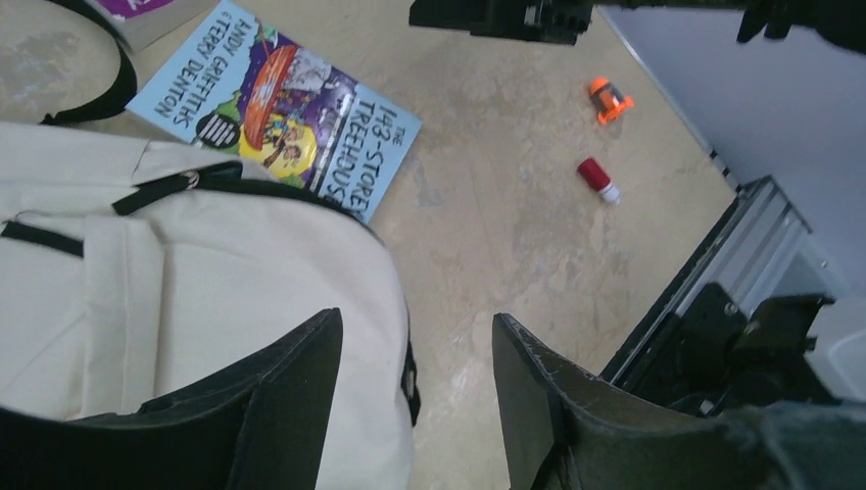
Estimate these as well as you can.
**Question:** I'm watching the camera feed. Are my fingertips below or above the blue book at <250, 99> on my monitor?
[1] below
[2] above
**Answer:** [1] below

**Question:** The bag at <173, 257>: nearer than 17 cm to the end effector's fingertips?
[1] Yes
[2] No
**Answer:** [2] No

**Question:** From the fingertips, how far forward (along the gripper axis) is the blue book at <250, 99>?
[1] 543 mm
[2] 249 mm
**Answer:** [2] 249 mm

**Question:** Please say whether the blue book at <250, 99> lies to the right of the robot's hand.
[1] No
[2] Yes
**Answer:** [1] No

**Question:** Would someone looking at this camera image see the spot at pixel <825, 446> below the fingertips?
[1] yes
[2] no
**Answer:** [1] yes

